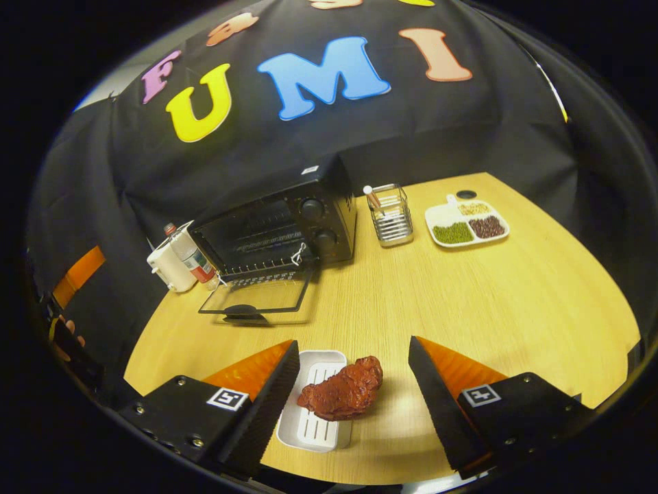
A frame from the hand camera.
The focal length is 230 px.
* **lens-to-point [381, 256] distance:** 0.400 metres.
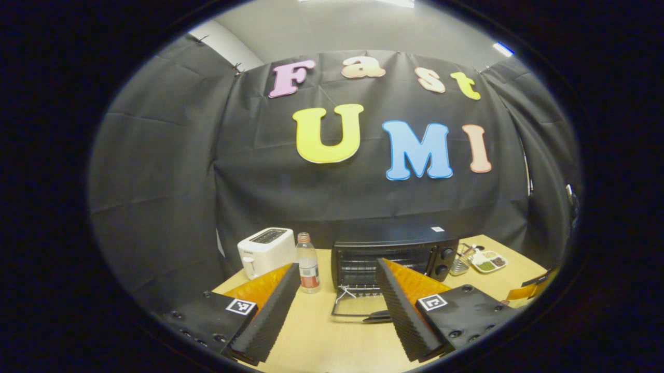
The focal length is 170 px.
* **lens-to-red label at [310, 282] distance:** 0.419 metres.
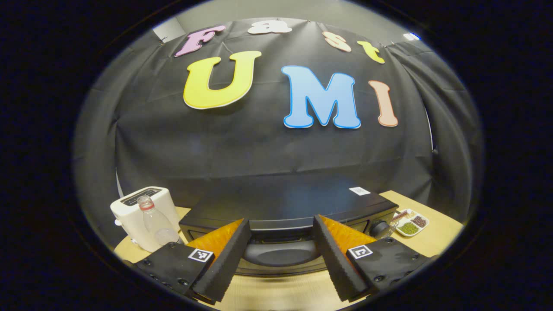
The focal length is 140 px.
* **lens-to-black electric oven at [281, 200] distance:** 0.234 metres.
